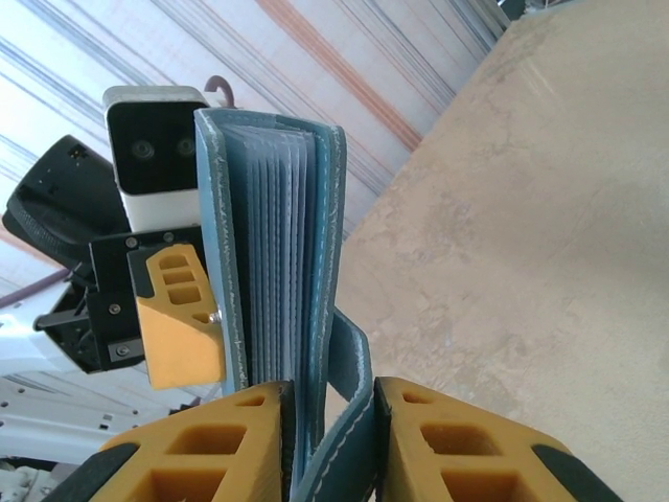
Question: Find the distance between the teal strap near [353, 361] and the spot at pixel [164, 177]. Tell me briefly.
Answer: Somewhere around 13.4 cm.

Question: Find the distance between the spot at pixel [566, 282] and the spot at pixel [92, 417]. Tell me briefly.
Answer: Somewhere around 71.1 cm.

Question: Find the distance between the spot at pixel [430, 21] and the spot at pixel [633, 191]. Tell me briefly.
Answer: Somewhere around 50.7 cm.

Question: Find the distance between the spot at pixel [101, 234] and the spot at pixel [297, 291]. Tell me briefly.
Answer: Somewhere around 20.4 cm.

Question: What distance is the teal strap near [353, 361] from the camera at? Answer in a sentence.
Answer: The depth is 9.1 cm.

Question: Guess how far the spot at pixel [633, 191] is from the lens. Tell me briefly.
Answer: Close to 35.9 cm.

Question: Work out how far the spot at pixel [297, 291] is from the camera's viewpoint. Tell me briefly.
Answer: 8.4 cm from the camera.

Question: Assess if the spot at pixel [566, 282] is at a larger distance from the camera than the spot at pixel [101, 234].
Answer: Yes

